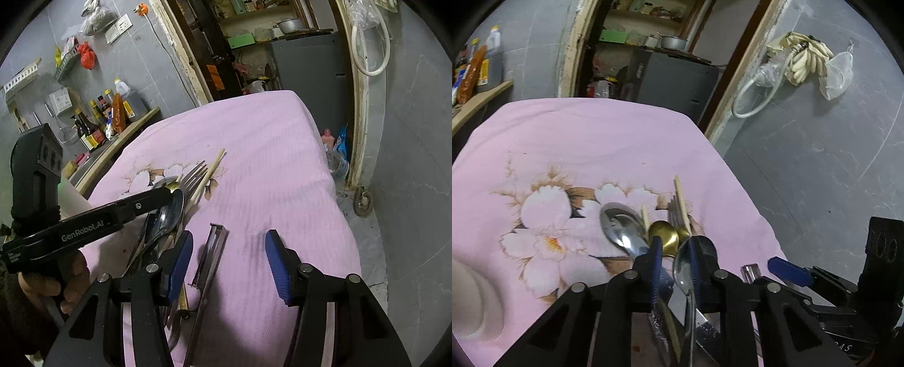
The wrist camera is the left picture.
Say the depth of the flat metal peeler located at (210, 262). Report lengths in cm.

12cm

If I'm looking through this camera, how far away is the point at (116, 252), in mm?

167mm

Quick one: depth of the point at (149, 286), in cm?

6cm

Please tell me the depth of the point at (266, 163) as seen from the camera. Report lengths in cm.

19cm

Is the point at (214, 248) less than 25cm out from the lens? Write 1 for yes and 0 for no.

1

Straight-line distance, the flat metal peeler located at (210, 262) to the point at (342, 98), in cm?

121cm

